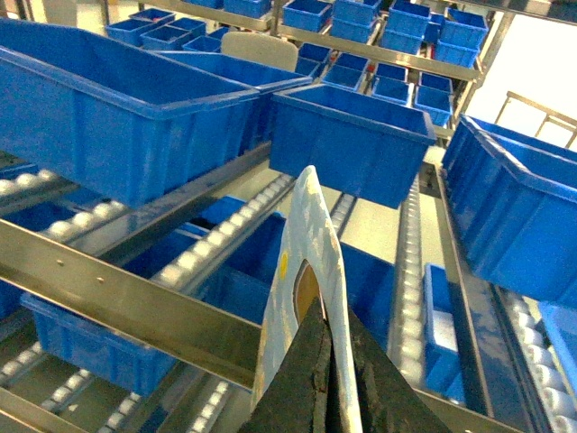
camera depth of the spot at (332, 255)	9.2 centimeters
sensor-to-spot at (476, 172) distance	69.8 centimeters
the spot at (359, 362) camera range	7.2 centimeters
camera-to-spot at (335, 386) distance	7.0 centimeters
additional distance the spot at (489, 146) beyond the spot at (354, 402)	57.5 centimeters
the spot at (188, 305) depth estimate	37.7 centimeters
